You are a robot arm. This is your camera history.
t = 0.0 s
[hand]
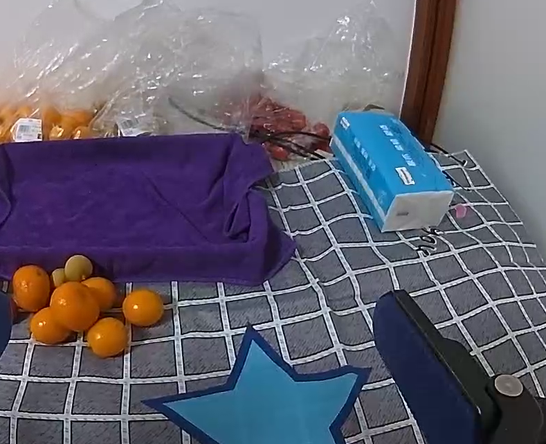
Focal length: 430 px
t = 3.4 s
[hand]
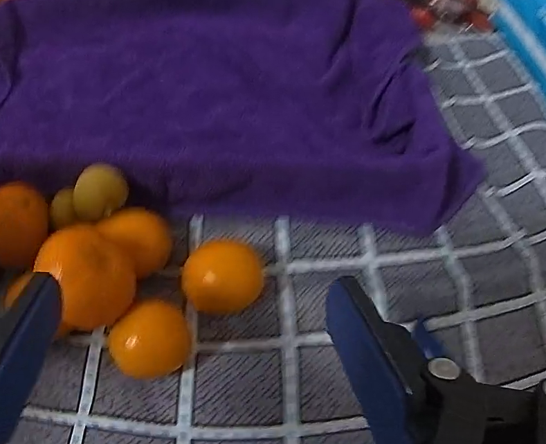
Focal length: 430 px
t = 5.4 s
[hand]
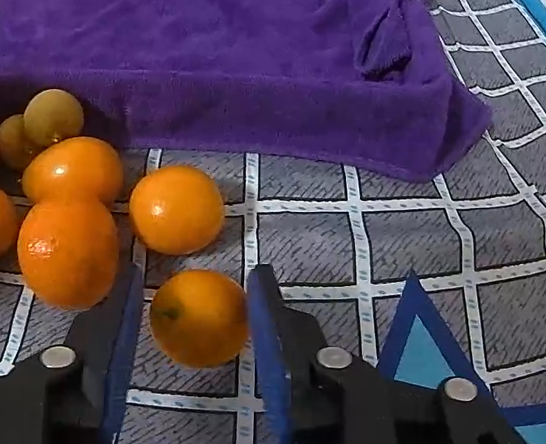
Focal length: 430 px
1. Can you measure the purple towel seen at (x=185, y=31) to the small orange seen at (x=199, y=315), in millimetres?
180 mm
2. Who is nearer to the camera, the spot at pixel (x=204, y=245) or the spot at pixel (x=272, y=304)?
the spot at pixel (x=272, y=304)
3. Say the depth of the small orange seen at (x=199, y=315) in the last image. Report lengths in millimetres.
108 mm
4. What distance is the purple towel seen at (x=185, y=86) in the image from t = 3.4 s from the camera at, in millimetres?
267 mm
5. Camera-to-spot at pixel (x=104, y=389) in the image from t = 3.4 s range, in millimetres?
160 mm
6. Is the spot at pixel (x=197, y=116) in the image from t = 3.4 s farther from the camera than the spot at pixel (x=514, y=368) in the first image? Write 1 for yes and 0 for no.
0
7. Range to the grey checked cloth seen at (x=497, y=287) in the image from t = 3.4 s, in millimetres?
187 mm
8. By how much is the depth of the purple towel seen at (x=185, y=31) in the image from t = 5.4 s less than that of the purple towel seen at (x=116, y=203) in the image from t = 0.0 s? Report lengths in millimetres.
233 mm
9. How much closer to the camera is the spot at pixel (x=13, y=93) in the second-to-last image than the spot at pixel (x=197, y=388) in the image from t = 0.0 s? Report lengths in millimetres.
47 mm
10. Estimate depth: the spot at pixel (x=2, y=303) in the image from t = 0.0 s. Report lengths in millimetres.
93 mm
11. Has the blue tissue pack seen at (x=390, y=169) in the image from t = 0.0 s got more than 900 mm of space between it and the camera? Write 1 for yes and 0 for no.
0
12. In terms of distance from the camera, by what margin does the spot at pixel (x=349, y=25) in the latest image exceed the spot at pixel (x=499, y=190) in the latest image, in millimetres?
55 mm
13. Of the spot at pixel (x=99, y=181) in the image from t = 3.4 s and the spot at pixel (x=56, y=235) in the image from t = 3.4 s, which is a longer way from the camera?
the spot at pixel (x=99, y=181) in the image from t = 3.4 s
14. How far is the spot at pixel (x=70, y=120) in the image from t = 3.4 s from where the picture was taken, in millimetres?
246 mm
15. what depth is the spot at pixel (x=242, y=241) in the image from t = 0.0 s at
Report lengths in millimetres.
422 mm
